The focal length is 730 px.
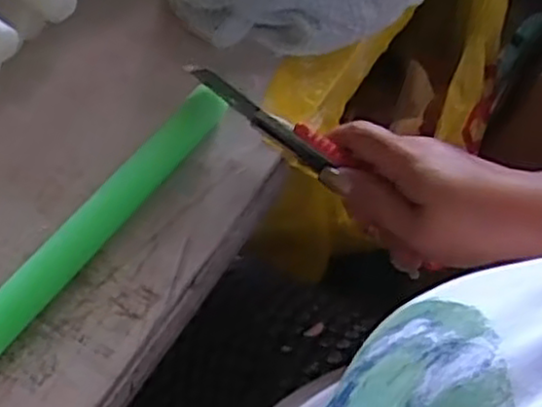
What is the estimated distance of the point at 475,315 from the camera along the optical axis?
0.282 meters

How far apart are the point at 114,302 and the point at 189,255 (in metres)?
0.049

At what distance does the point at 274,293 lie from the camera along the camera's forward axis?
1.828 ft

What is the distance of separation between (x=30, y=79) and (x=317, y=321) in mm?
257

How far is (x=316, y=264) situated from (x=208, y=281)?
0.868 ft

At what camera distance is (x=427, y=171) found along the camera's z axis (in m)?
0.390

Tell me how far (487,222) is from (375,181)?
6.1 centimetres

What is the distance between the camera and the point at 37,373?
1.191ft

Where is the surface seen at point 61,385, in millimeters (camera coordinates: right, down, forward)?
(-105, 90, 363)

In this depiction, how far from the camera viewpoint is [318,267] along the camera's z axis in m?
0.667

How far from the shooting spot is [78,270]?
1.266 ft

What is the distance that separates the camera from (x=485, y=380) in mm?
255

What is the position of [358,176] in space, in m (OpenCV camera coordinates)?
(0.048, -0.015, 0.409)

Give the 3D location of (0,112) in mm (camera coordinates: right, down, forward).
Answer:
(-162, -55, 426)

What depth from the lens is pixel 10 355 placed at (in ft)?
1.198

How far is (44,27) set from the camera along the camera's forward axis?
44.4 centimetres

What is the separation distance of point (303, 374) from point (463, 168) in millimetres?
188
